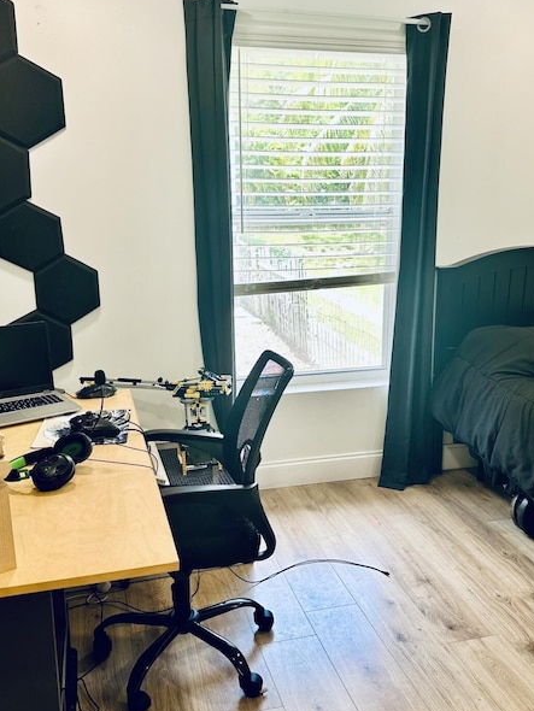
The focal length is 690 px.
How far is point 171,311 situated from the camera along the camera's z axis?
3216 millimetres

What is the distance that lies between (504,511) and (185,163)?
2.24 m

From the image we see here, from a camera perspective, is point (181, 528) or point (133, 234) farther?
point (133, 234)

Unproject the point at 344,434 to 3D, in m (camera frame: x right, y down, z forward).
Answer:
(0.41, 0.42, 3.65)

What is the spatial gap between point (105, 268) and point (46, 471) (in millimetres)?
1410

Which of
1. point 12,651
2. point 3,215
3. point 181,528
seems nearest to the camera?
point 12,651

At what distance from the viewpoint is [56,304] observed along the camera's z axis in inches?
120

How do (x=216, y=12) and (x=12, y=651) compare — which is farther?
(x=216, y=12)

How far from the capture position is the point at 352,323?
11.8ft

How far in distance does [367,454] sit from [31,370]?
1.82 meters

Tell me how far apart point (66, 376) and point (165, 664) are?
1.37 m

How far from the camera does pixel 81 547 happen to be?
1607 millimetres

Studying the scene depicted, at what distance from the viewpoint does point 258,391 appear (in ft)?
7.49

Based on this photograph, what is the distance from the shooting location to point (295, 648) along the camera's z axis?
2.38 meters

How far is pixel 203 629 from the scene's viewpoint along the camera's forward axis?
7.49 ft

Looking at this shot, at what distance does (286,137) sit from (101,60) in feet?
2.88

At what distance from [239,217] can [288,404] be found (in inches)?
38.0

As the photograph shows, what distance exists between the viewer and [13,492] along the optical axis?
190 centimetres

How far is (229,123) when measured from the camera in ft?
10.3

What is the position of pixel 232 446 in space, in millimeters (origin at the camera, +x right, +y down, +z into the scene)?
(-118, 309, 2361)

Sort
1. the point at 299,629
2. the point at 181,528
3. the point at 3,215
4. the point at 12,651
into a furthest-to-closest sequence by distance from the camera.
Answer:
1. the point at 3,215
2. the point at 299,629
3. the point at 181,528
4. the point at 12,651

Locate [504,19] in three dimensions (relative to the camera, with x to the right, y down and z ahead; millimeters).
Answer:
(1167, -1650, 3340)

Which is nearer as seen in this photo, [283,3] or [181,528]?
[181,528]
